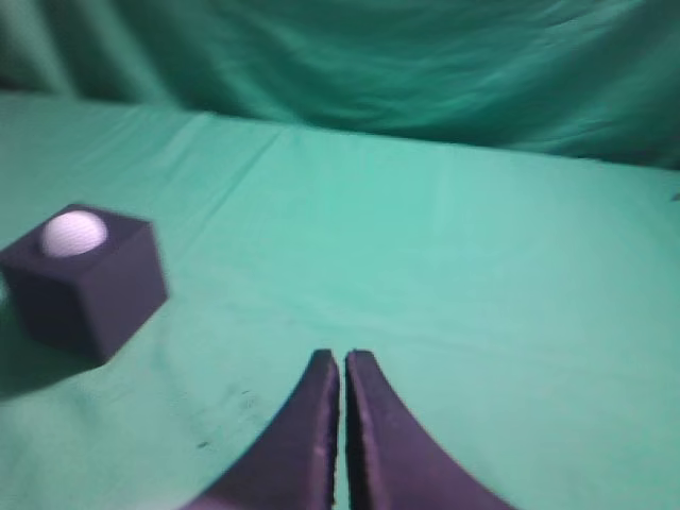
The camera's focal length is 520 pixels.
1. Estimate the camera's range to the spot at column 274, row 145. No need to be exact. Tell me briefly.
The camera is 71 centimetres from the spot at column 274, row 145.
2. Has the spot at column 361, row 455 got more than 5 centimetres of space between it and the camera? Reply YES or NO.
YES
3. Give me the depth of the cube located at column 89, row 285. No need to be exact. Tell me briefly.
Close to 37 centimetres.
